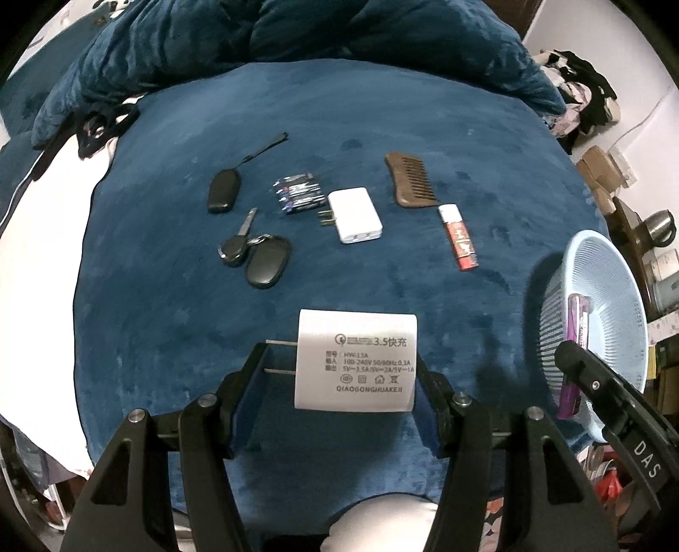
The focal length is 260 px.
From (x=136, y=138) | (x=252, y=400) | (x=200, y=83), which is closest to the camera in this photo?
(x=252, y=400)

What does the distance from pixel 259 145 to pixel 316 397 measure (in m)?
0.34

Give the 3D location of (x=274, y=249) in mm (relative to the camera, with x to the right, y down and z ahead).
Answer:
(-61, -33, 247)

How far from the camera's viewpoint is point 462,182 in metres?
0.31

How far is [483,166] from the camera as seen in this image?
334mm

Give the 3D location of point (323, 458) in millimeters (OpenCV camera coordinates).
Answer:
(-12, 148, 187)

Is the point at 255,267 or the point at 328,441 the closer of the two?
the point at 328,441

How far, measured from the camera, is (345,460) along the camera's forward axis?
0.19 metres

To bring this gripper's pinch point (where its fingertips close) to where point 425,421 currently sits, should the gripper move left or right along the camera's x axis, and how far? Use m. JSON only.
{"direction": "right", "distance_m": 0.030}

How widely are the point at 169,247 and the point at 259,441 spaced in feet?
0.71

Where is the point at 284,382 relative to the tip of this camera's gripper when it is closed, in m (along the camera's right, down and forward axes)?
(-0.044, 0.048, 0.076)

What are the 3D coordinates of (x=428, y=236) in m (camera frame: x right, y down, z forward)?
(0.100, -0.052, 0.272)

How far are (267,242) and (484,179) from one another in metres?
0.32

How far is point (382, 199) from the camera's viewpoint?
0.29 metres

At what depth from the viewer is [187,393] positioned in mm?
193

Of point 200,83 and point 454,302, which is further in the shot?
point 200,83

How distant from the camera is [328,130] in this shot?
333mm

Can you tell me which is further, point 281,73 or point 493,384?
point 281,73

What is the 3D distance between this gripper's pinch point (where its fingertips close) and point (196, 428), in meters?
0.08

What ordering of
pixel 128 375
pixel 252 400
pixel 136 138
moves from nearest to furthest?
pixel 252 400, pixel 128 375, pixel 136 138

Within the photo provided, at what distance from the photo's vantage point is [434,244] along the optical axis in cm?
26.8

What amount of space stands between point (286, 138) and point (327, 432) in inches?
14.01

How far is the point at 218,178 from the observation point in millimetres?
270

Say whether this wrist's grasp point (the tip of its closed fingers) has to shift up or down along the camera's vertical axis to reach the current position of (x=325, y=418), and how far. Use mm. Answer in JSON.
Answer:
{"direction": "down", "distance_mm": 78}

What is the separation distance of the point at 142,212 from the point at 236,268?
6.66 inches

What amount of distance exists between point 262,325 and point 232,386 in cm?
14.4

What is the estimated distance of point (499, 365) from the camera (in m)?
0.22
